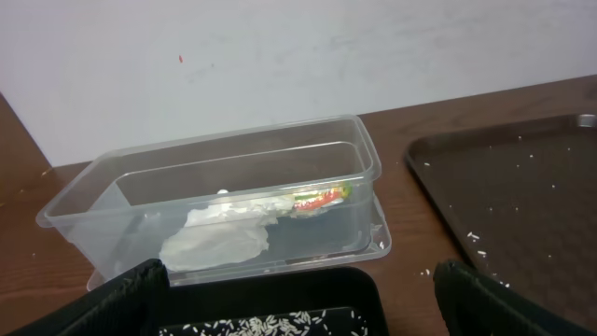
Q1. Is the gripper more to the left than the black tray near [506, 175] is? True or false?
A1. true

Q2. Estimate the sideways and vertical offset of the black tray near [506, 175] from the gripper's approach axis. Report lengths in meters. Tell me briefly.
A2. You'd move 0.255m to the right and 0.099m down.

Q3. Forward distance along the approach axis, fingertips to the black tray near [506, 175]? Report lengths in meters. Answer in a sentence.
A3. The approach depth from the fingertips to the black tray near [506, 175] is about 0.259m.

